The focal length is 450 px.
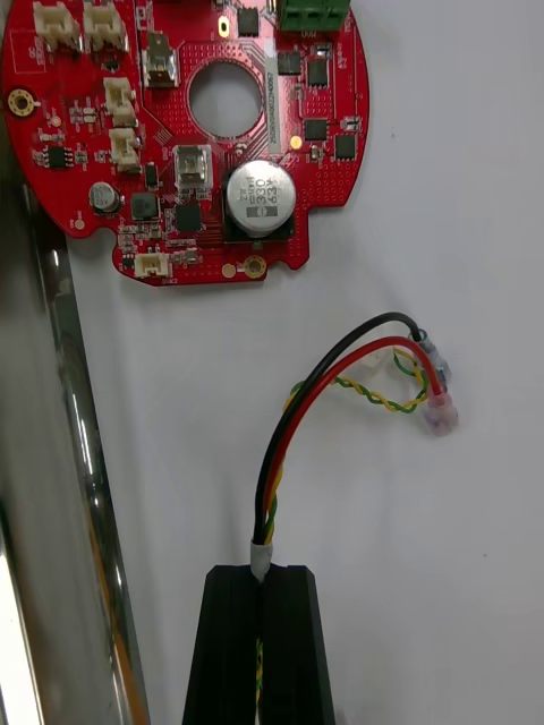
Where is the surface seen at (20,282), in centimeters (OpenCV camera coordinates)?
(-6.3, -2.1, 11.6)

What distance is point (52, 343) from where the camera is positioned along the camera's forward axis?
0.408ft

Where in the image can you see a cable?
[278,453]

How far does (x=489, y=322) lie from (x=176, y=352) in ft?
0.292

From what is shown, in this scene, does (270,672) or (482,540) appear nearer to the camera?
(270,672)

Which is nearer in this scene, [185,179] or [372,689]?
[185,179]

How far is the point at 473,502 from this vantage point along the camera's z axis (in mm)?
133

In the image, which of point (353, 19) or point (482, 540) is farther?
point (482, 540)

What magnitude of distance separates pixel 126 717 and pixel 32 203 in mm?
160

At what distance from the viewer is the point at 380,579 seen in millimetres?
138

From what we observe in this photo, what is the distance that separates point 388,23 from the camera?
114mm

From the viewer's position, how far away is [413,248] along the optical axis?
12.2 centimetres

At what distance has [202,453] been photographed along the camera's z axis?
0.439 ft

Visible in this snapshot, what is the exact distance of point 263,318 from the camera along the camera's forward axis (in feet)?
0.416

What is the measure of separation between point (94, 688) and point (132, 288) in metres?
0.122

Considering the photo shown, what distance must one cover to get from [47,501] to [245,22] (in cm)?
13.5

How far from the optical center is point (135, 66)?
10.9 cm

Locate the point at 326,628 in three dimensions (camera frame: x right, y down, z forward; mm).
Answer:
(20, 84, 141)
